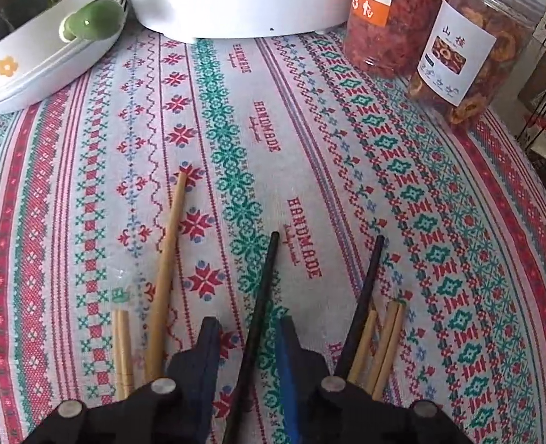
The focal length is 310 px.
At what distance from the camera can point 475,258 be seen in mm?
140

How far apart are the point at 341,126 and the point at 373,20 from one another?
0.081 meters

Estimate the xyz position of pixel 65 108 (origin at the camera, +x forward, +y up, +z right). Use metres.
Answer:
(0.181, 0.090, -0.152)

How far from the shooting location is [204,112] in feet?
0.571

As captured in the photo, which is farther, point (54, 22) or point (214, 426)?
point (54, 22)

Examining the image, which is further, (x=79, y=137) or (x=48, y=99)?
(x=48, y=99)

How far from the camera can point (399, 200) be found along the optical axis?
0.153m

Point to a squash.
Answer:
[3,18]

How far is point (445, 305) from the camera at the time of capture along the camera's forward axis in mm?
128

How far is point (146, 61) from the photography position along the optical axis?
20.1 centimetres

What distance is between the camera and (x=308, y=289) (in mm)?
131

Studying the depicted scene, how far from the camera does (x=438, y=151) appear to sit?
17.0 cm

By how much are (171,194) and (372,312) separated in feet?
0.366

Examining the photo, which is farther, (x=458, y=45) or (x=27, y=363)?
(x=458, y=45)

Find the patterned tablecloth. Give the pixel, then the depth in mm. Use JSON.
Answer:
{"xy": [459, 235], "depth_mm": 145}

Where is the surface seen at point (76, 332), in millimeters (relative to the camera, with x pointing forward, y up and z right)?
(116, -50, -92)

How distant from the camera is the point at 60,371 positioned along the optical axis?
106 millimetres

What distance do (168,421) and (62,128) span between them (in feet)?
0.660

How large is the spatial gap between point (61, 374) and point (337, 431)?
126 mm
